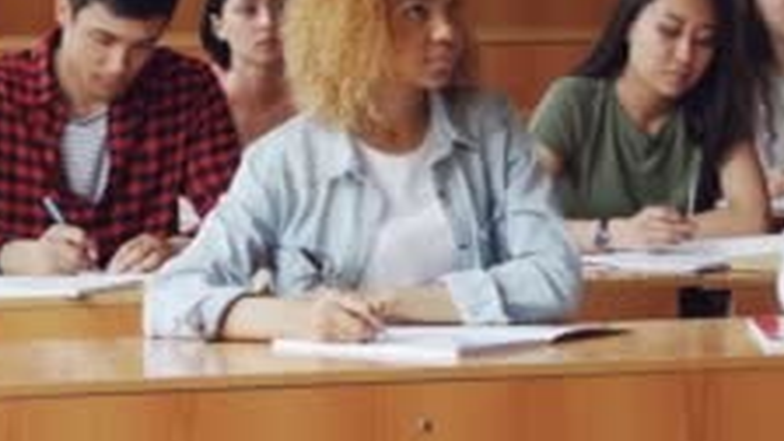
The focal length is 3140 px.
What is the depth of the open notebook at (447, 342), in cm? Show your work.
Edges: (271, 346), (621, 333)
Real size ≈ 37.6 cm
Size in the image = √((621 - 271)² + (346 - 333)²) = 350 px
Depth = focal length × real size / size in the image = 3140 × 37.6 / 350 = 337.3 cm
